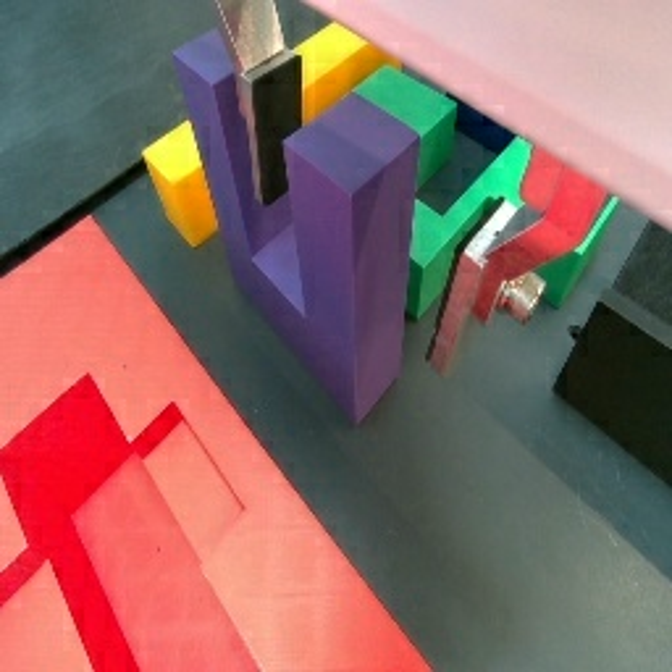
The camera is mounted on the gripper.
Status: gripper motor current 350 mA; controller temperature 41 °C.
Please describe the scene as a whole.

A purple U-shaped block stands upright on a dark grey surface, with yellow and green blocks behind it. A flat pinkish-red panel with darker red angular shapes lies at the lower left. Metal gripper fingers reach in among the blocks, and a pale pink surface covers the upper right corner.

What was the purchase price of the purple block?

The photo cannot tell.

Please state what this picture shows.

The picture shows a close view of colourful blocks, including a purple U-shaped one, standing on a dark grey surface beside a red and pink panel, with gripper parts around them.

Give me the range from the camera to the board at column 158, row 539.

6.5 inches

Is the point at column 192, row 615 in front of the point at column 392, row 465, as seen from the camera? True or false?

true

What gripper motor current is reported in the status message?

The reported gripper motor current is 350 mA.

